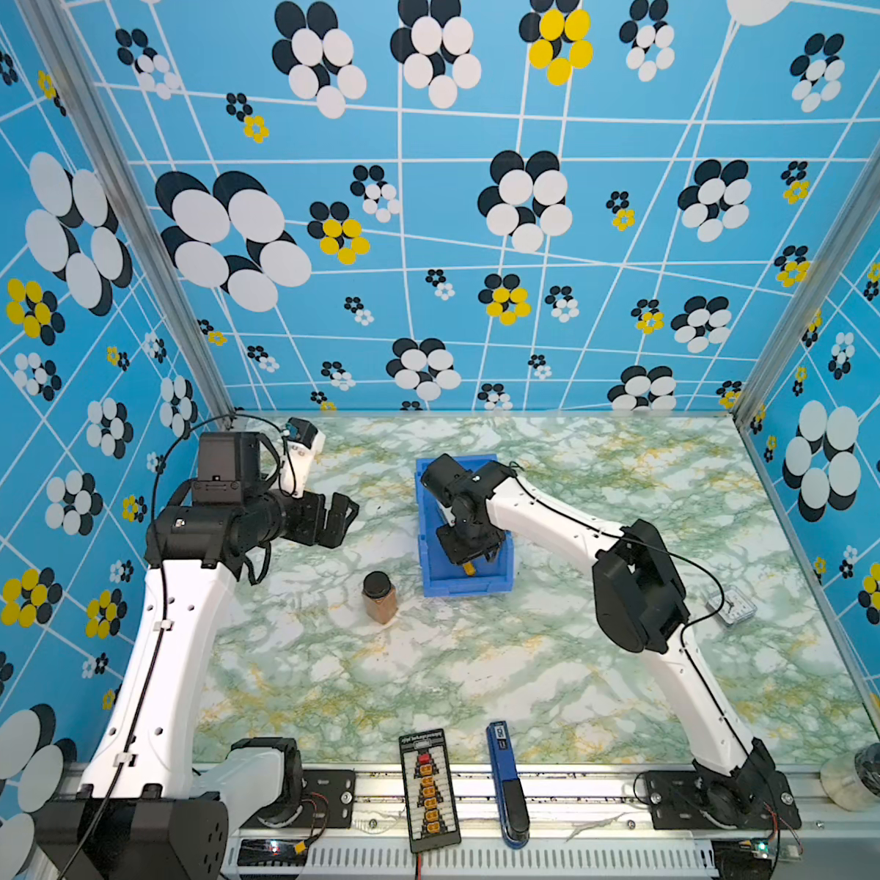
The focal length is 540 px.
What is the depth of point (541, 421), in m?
1.221
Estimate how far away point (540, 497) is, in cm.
67.9
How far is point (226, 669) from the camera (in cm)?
87.2
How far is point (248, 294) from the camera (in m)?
1.039
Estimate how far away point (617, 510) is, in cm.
106.4
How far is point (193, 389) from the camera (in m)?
1.141
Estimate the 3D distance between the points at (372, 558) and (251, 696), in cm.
29.6
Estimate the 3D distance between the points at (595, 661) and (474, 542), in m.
0.280
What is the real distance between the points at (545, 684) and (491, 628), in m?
0.123
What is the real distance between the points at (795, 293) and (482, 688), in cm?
92.1
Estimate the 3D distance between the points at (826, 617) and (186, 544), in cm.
105.1
